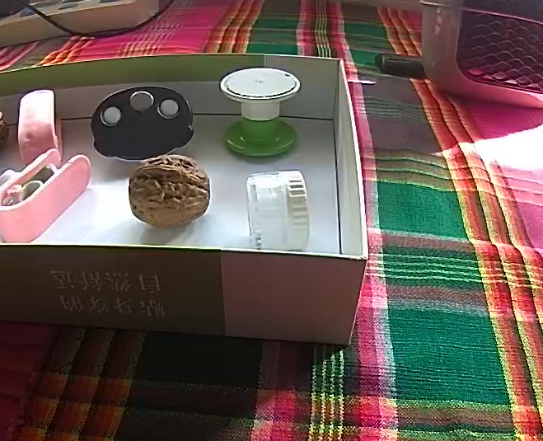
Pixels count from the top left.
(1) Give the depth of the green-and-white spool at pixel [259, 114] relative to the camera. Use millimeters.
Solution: 220 millimeters
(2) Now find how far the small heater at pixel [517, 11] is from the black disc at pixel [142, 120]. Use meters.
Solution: 0.223 meters
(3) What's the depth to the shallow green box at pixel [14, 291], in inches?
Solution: 5.6 inches
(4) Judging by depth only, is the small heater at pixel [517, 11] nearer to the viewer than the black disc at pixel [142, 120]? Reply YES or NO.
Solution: NO
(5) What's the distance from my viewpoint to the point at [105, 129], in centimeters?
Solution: 22.2 centimeters
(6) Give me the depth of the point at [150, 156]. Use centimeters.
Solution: 22.2 centimeters
